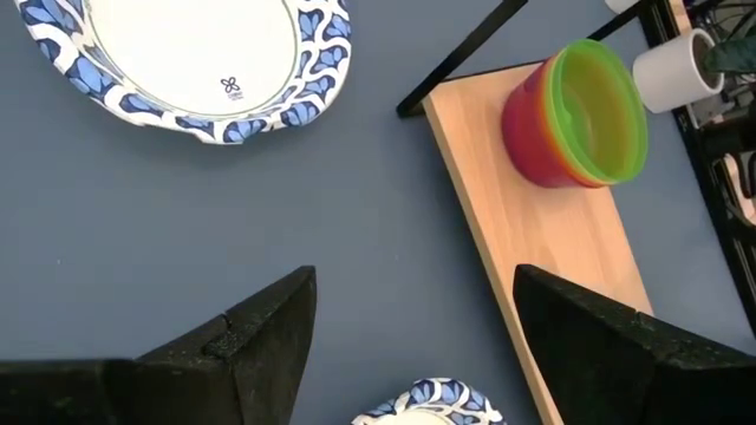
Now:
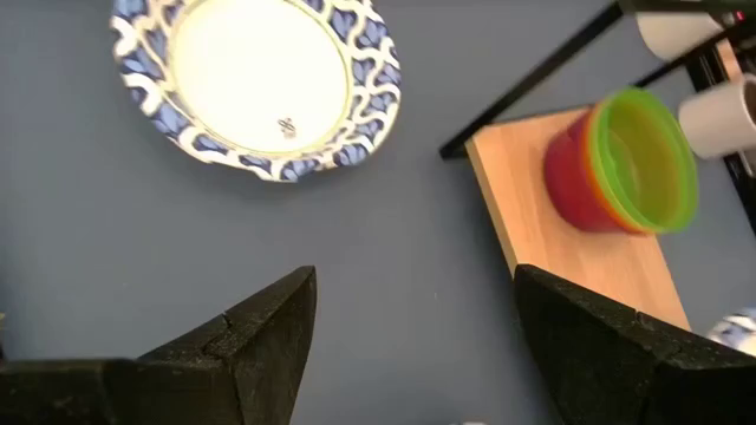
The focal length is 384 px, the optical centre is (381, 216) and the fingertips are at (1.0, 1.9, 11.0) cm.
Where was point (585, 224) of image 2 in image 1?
[542, 180]
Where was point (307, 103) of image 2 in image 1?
[252, 60]
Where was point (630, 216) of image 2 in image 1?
[586, 170]
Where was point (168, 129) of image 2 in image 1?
[90, 88]
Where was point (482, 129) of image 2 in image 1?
[438, 86]
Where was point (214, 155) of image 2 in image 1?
[147, 117]
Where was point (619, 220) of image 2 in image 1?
[575, 175]
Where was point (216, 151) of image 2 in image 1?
[149, 113]
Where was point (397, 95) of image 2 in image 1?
[348, 48]
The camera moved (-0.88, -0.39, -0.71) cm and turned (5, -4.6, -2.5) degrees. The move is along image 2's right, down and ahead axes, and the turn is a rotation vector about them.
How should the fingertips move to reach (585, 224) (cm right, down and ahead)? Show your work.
In image 1: (542, 180)
Lens distortion: small
Without the rotation = (542, 180) rotated by (-5, 4.6, 2.5) degrees = (580, 221)
Shift in x = 580 - 585 = -5 px, too small to triangulate
Estimated depth ≈ 31.8 cm
Right of the camera ≈ 17.1 cm
Down from the camera ≈ 0.7 cm
Offset = (right, down, depth) - fingertips = (17.1, 0.7, 31.8) - (1.0, 1.9, 11.0) = (16.1, -1.2, 20.8) cm
Between the fingers? no
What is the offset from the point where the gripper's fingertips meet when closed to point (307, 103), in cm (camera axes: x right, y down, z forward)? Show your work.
In image 1: (252, 60)
Lens distortion: small, but the shift is too small to rely on once the turn is undone
Estimated depth ≈ 30.6 cm
Right of the camera = (x - centre x) · depth / focal length = (307 - 381) · 30.6 / 384 = -5.9 cm
Down from the camera = (y - centre y) · depth / focal length = (103 - 216) · 30.6 / 384 = -9.0 cm
Offset = (right, down, depth) - fingertips = (-5.9, -9.0, 30.6) - (1.0, 1.9, 11.0) = (-6.9, -10.9, 19.6) cm
Between the fingers? no
